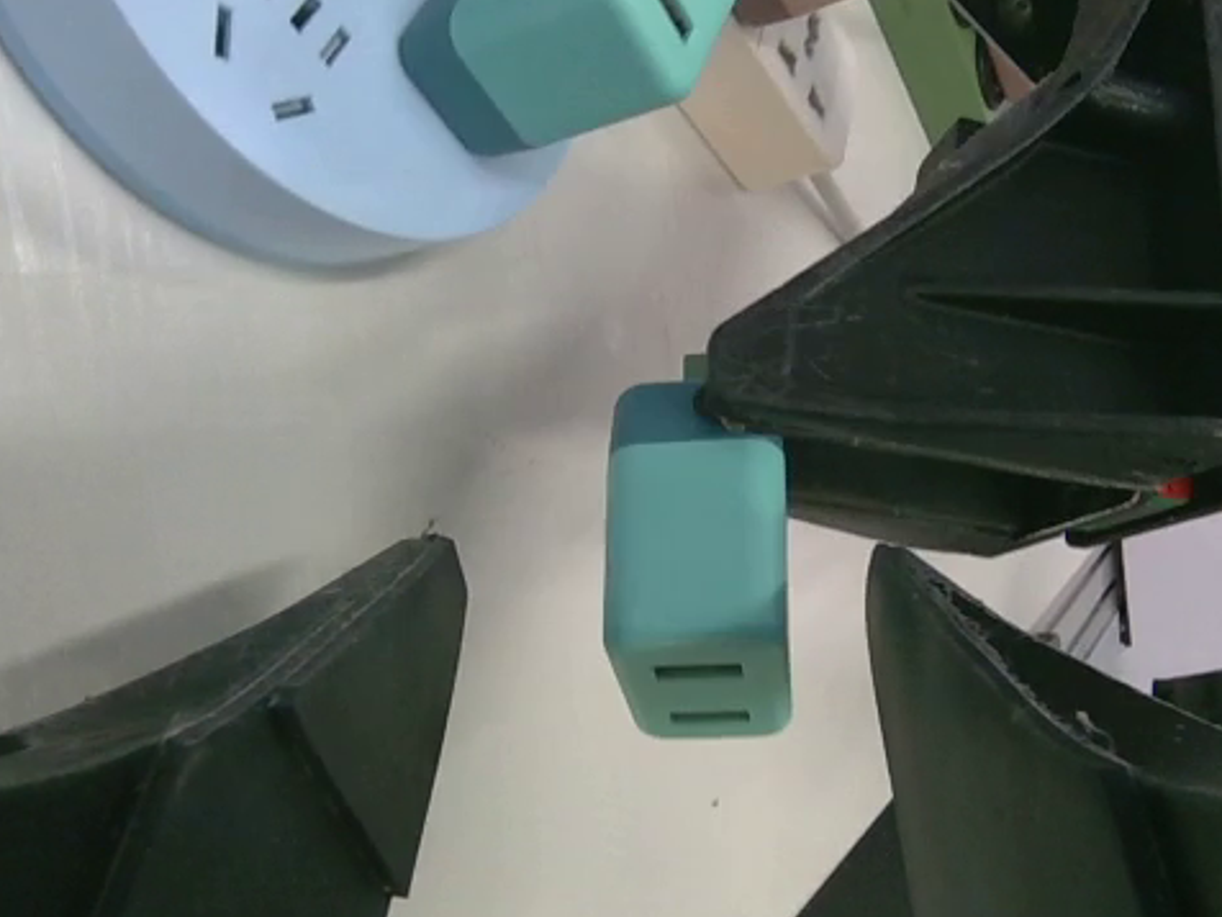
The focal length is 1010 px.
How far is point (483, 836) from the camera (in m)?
0.213
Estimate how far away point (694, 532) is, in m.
0.143
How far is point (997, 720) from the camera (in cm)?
8.3
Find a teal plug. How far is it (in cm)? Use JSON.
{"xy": [694, 489], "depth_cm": 14.6}
